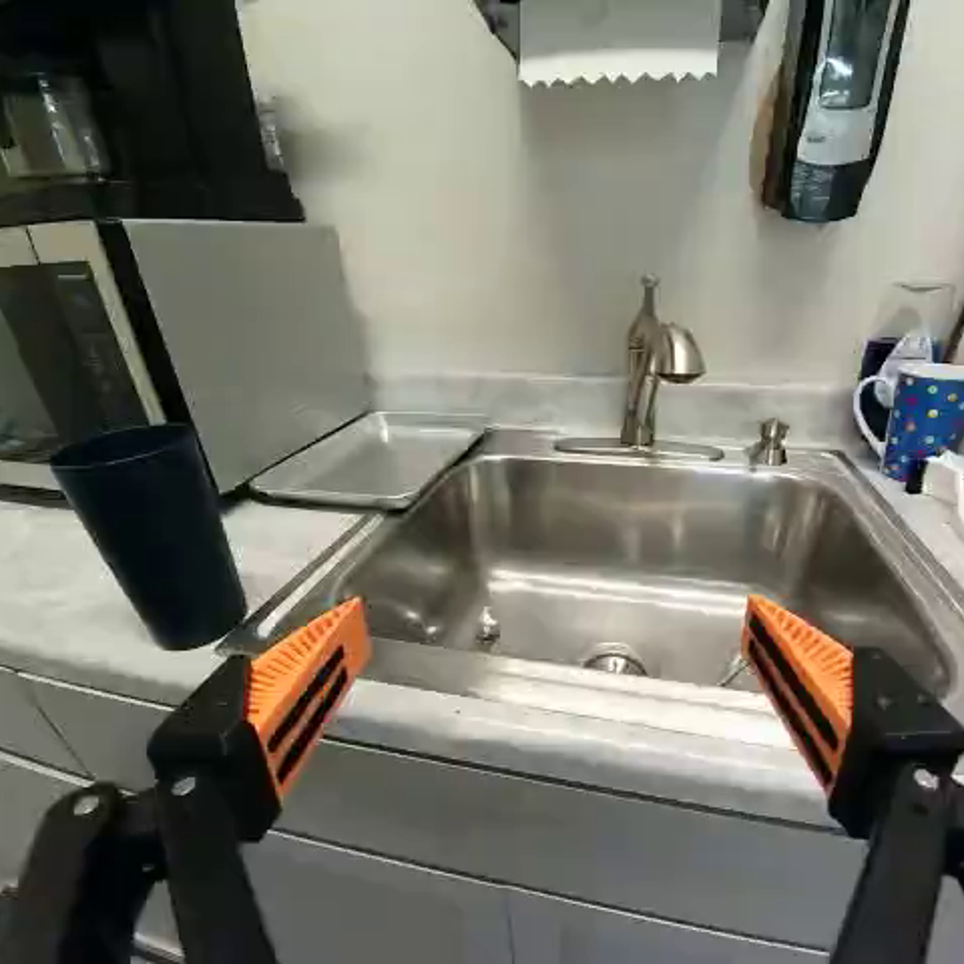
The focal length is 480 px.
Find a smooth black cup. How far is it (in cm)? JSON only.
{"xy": [137, 487], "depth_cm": 32.7}
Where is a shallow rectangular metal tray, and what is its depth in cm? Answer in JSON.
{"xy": [378, 462], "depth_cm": 72.8}
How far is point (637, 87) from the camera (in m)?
0.633
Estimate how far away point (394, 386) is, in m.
0.875
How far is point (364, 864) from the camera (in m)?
0.428
